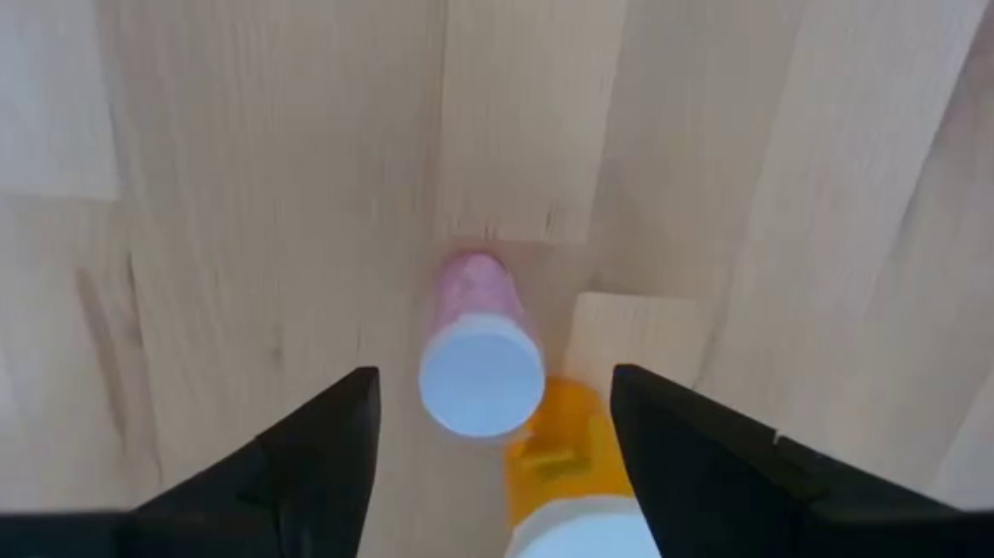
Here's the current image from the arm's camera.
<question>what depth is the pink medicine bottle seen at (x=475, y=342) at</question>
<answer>10.9 centimeters</answer>
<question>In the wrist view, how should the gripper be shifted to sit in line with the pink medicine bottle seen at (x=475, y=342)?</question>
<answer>left: 0.5 centimeters; up: 0.9 centimeters</answer>
